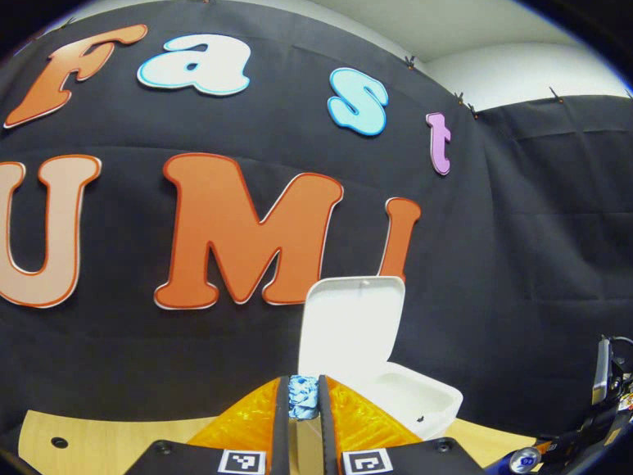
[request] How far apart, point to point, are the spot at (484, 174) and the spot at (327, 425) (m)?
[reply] About 1.146 meters
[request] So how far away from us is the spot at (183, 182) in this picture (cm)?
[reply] About 39.3 centimeters
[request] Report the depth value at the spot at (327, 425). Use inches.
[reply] About 3.0 inches
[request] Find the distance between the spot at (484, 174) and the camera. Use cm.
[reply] About 90.2 centimeters
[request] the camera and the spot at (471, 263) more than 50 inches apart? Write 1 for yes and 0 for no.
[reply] 0
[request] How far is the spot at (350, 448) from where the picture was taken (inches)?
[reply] About 2.4 inches
